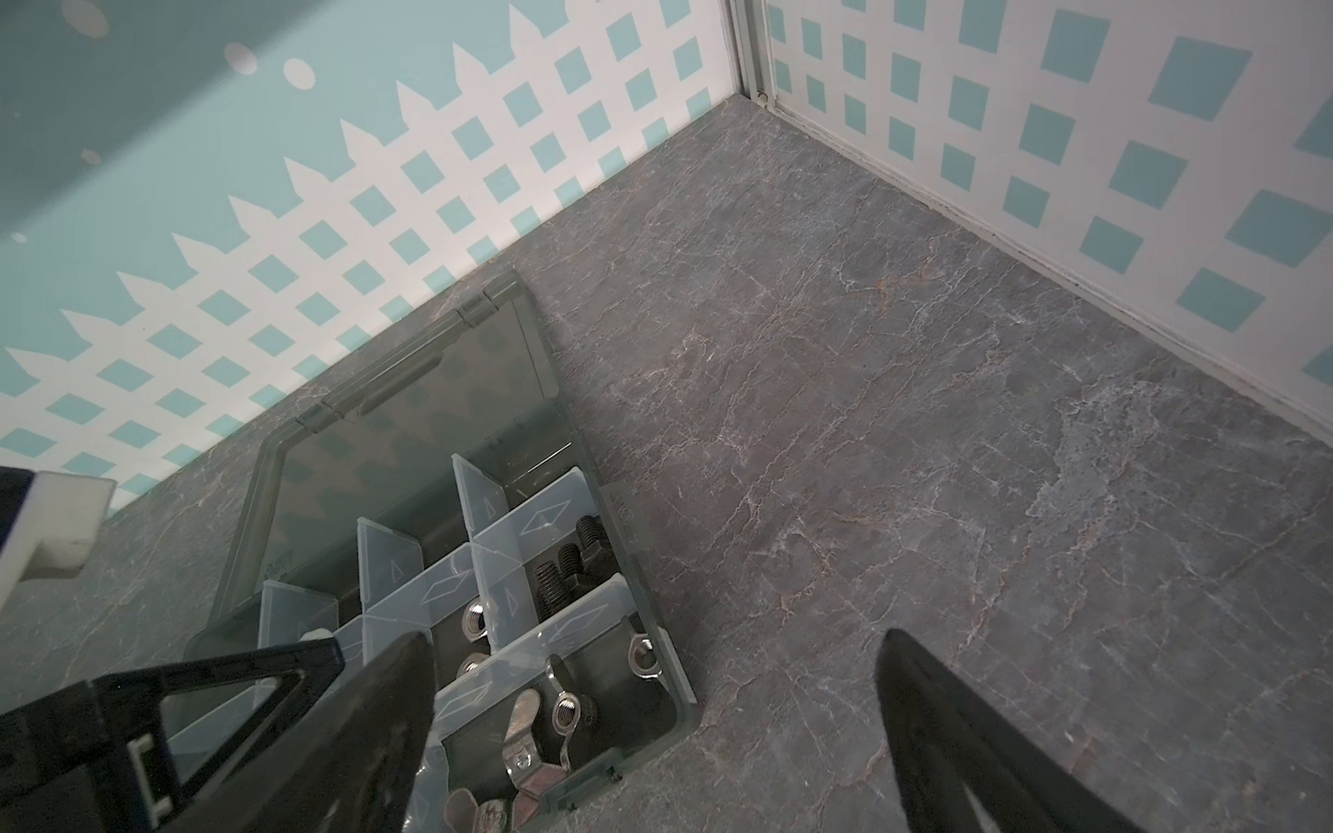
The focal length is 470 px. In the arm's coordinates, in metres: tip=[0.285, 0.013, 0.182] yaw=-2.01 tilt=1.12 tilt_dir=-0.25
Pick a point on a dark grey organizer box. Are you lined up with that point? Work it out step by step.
Dark grey organizer box: at (441, 441)
Spot straight below the gripper: (775, 714)
Error right in the image ≈ -0.251 m
Error up in the image ≈ 0.190 m
Image right, in the arm's axes = (cos(yaw), sin(yaw)) = (cos(-2.01), sin(-2.01)) = (-0.425, -0.905)
Image up, in the arm's axes = (-sin(yaw), cos(yaw)) = (0.905, -0.425)
Move = error right · image right + error up · image up = -0.251 · (-0.425, -0.905) + 0.190 · (0.905, -0.425) = (0.279, 0.146) m
Target = tip + move = (0.285, 0.013) + (0.279, 0.146) = (0.564, 0.159) m
Length of the move = √(0.279² + 0.146²) = 0.315 m
Lined up (within 0.02 m)? 0.315 ≥ 0.02, so no
